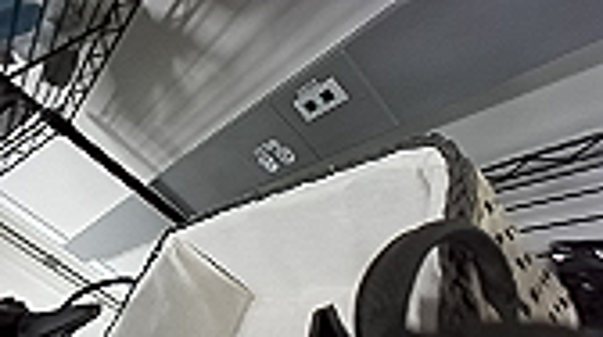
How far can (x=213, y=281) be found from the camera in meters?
0.415

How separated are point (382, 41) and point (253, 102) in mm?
232

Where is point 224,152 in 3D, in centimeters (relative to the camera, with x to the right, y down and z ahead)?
(-11.6, -3.2, 53.3)

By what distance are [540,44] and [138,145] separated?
688 mm

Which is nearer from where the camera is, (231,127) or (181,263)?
(181,263)

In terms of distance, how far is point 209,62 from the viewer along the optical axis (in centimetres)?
46.6

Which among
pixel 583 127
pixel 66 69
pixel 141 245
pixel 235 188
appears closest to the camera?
pixel 583 127

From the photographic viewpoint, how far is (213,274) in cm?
41.8

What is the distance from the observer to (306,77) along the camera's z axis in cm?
37.0

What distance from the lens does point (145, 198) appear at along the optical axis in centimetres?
68.0

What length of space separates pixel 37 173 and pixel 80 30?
29.37 inches

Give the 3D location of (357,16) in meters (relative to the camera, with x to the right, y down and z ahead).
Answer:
(0.071, -0.173, 0.346)

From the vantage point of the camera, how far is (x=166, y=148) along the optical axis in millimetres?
650

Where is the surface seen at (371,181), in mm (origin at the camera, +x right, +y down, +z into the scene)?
(66, 8, 264)

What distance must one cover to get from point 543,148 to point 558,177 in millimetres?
53

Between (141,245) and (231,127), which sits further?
(141,245)

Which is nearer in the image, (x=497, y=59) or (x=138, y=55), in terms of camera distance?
(x=497, y=59)

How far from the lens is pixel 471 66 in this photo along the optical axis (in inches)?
11.48

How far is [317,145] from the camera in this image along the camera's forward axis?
435mm

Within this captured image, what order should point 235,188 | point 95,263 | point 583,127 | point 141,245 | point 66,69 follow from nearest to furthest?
1. point 583,127
2. point 66,69
3. point 235,188
4. point 141,245
5. point 95,263

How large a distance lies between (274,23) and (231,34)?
68 millimetres

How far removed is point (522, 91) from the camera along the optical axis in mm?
349

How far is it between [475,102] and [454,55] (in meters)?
0.109
